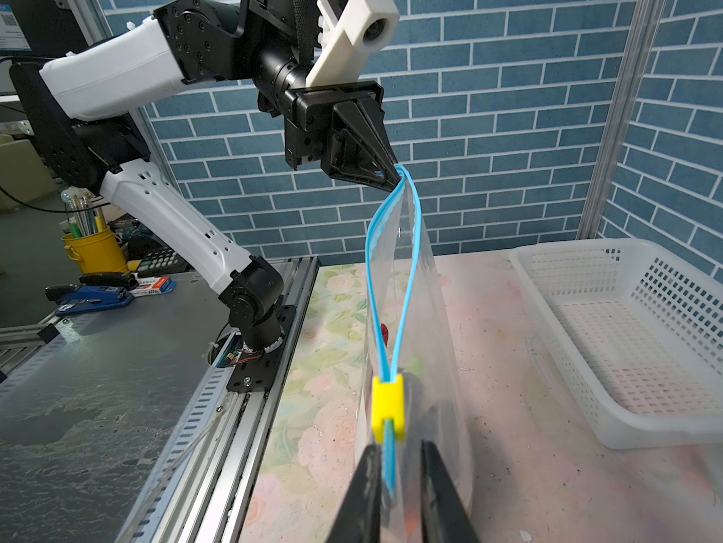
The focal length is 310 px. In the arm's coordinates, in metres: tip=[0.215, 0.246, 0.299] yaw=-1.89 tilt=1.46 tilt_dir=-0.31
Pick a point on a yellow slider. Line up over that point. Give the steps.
Yellow slider: at (388, 406)
Spot straight below the gripper: (392, 459)
Gap right in the picture: about 0.000 m
Gap up in the picture: about -0.003 m
Picture right, in the arm's axes = (cos(yaw), sin(yaw)) = (cos(-1.89), sin(-1.89)) = (-0.314, -0.949)
Picture up, in the arm's axes = (-sin(yaw), cos(yaw)) = (0.949, -0.314)
Move = gap right * picture right + gap up * picture up = 0.000 * (-0.314, -0.949) + (-0.003) * (0.949, -0.314) = (-0.003, 0.001) m
Target = tip + move = (0.215, 0.246) + (-0.003, 0.001) = (0.212, 0.247) m
Distance to move = sqrt((-0.003)^2 + 0.001^2) = 0.003 m
Lined up before moving (within 0.02 m)? 0.003 < 0.02, so yes
